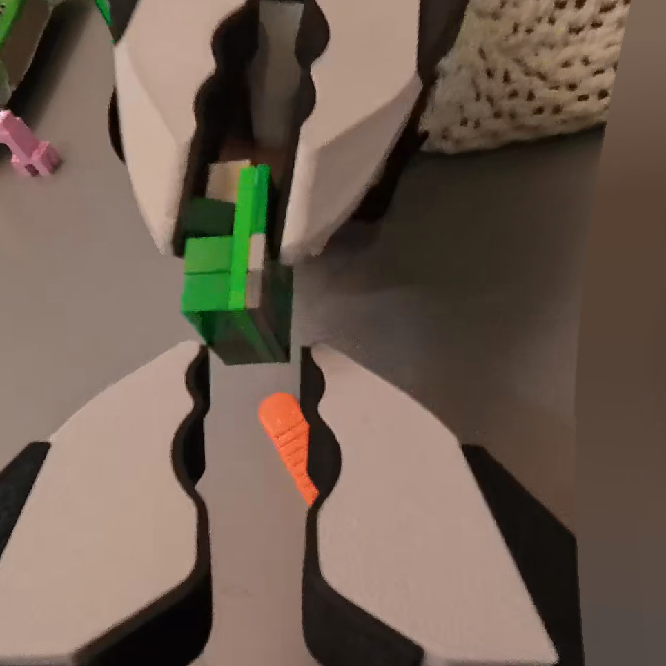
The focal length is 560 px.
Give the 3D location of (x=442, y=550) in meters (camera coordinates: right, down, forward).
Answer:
(0.014, 0.030, 0.076)

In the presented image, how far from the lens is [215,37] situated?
0.448 ft

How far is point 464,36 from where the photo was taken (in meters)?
0.236

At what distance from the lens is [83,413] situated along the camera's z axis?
0.095 meters

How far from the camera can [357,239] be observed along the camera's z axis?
255 millimetres

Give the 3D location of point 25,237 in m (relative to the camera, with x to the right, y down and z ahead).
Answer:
(-0.187, -0.056, 0.318)

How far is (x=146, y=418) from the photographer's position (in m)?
0.095

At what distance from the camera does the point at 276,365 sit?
0.225 meters

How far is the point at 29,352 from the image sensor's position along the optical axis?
0.856 feet

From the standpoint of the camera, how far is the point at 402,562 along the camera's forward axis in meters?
0.073

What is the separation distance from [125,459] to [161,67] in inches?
3.52

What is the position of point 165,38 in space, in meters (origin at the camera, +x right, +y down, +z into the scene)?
(-0.040, -0.067, 0.132)

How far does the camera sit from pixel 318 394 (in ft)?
0.366
